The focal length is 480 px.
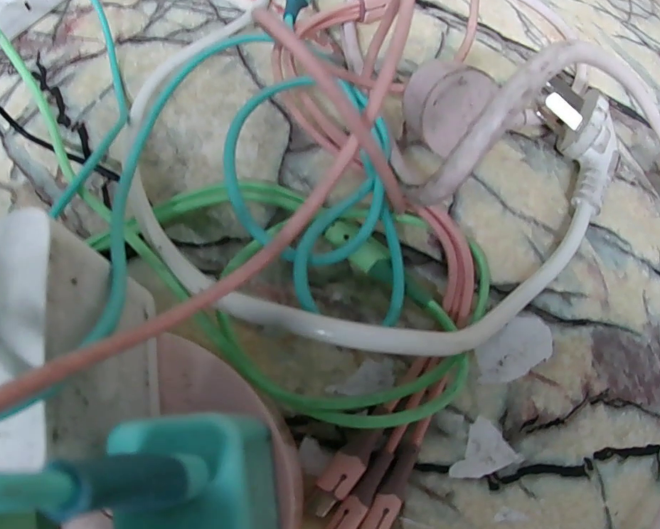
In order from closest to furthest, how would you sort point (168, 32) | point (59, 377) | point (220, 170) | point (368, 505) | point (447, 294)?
point (59, 377) < point (368, 505) < point (447, 294) < point (220, 170) < point (168, 32)

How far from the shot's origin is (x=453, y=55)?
197 mm

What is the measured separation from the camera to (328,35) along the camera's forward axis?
0.664 feet

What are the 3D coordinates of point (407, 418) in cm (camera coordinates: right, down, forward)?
(2.5, 4.6, 14.0)

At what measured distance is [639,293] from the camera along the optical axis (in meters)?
0.158

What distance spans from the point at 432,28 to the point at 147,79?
0.136 metres

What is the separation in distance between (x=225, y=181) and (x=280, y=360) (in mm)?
71

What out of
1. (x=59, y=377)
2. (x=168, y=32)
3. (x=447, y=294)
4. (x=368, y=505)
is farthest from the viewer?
(x=168, y=32)

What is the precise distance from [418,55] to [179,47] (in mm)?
112

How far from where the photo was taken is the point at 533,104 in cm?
17.5

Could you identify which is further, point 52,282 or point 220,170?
point 220,170

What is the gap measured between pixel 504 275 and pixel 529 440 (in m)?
0.058

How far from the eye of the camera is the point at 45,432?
0.065 meters

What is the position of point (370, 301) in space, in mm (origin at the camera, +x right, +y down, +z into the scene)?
(13, 12, 159)

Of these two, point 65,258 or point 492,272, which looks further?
point 492,272

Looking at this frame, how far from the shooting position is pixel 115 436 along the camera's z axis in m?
0.072

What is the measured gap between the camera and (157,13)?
215 mm

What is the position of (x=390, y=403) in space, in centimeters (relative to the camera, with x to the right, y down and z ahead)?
(2.0, 4.3, 14.5)

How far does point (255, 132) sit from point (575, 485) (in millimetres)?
180

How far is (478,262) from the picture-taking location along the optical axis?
6.38 inches

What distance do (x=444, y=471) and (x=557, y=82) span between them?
0.154 metres

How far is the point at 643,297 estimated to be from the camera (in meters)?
0.158
